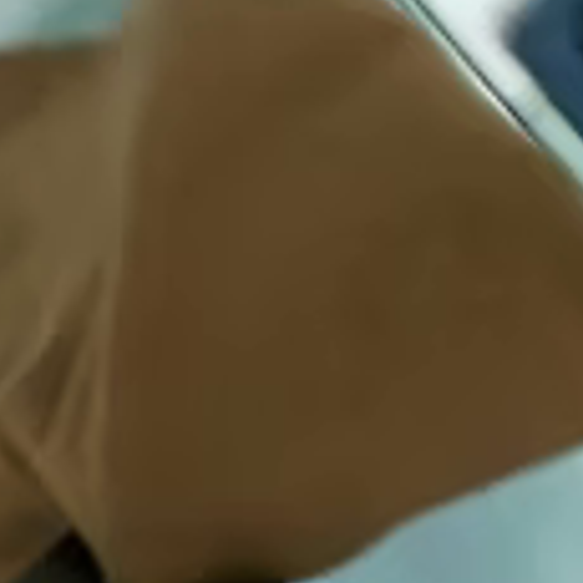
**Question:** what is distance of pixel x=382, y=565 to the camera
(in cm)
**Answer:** Roughly 49.8 cm.

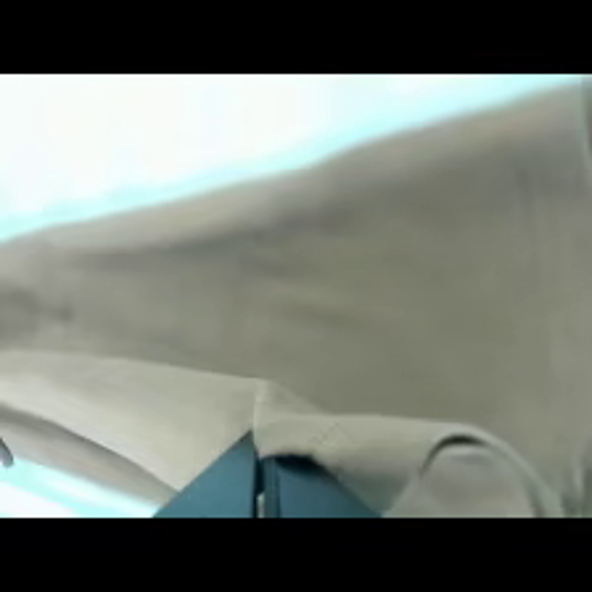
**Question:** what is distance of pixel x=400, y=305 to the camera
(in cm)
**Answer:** Roughly 25.7 cm.

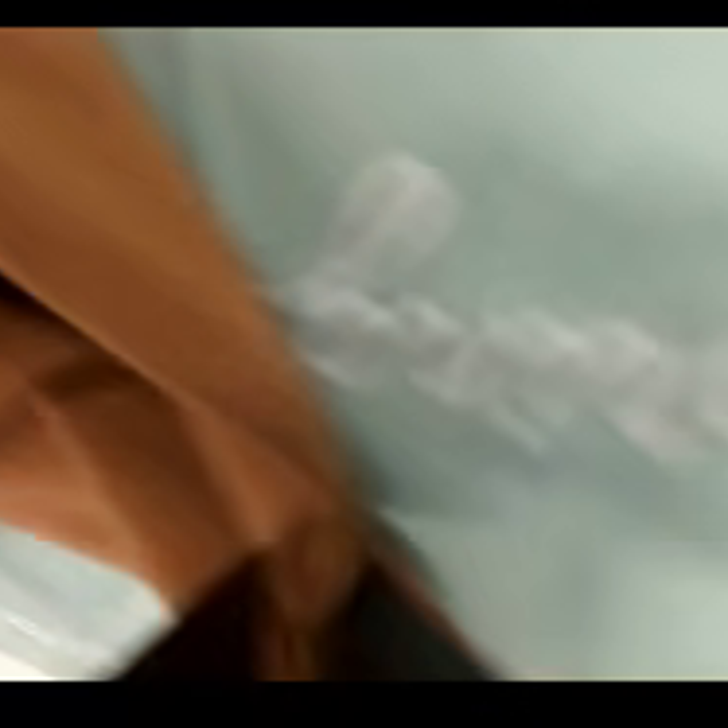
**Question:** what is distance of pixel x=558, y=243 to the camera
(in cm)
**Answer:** Roughly 13.8 cm.

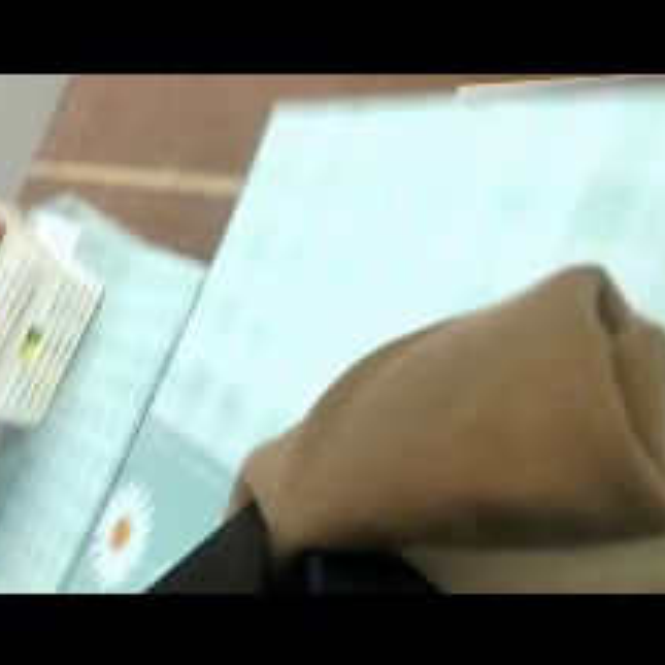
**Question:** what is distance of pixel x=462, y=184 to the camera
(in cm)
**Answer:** Roughly 59.7 cm.

